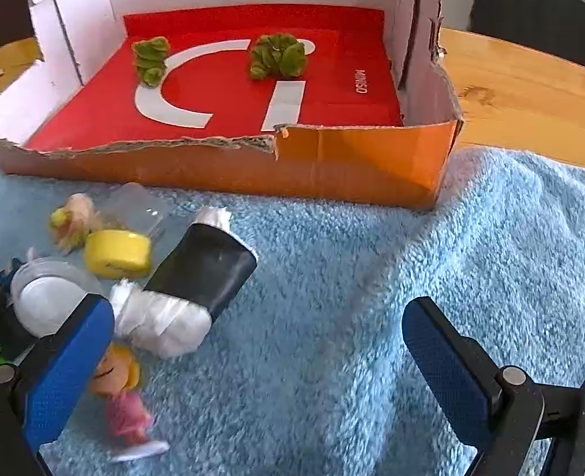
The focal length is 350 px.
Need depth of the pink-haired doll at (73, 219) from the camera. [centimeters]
13.9 centimeters
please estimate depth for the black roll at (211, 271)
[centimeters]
13.0 centimeters
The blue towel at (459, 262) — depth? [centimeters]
14.8 centimeters
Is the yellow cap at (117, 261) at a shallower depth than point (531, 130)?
Yes
